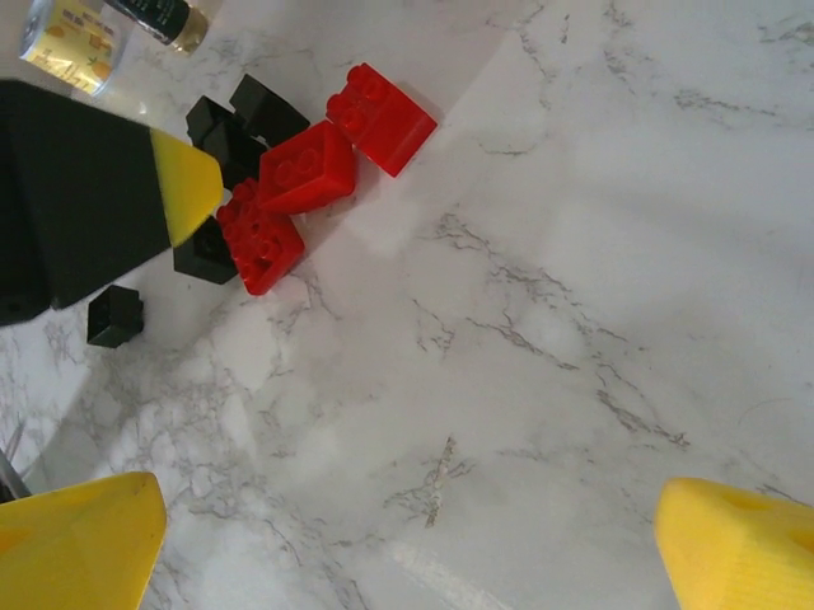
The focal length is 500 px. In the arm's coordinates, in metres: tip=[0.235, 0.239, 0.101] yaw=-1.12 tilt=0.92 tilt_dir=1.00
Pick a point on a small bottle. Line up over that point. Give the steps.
Small bottle: at (173, 22)
Spot straight below the gripper: (566, 490)
Error right in the image: about -0.252 m
Error up in the image: about 0.327 m
Image right, in the arm's axes = (cos(yaw), sin(yaw)) = (cos(-1.12), sin(-1.12)) = (0.436, -0.900)
Image up, in the arm's axes = (-sin(yaw), cos(yaw)) = (0.900, 0.436)
Move = error right * image right + error up * image up = -0.252 * (0.436, -0.900) + 0.327 * (0.900, 0.436) = (0.184, 0.369) m
New position = tip + move = (0.235, 0.239) + (0.184, 0.369) = (0.419, 0.608) m
Distance to move = sqrt(0.184^2 + 0.369^2) = 0.412 m
Already lined up (within 0.02 m)? 0.412 >= 0.02, so no
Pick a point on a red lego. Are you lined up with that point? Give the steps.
Red lego: at (377, 117)
Spot straight below the gripper: (566, 490)
Error right in the image: about -0.061 m
Error up in the image: about 0.157 m
Image right, in the arm's axes = (cos(yaw), sin(yaw)) = (cos(-1.12), sin(-1.12)) = (0.436, -0.900)
Image up, in the arm's axes = (-sin(yaw), cos(yaw)) = (0.900, 0.436)
Move = error right * image right + error up * image up = -0.061 * (0.436, -0.900) + 0.157 * (0.900, 0.436) = (0.115, 0.123) m
New position = tip + move = (0.235, 0.239) + (0.115, 0.123) = (0.350, 0.362) m
Distance to move = sqrt(0.115^2 + 0.123^2) = 0.168 m
Lined up (within 0.02 m)? 0.168 >= 0.02, so no
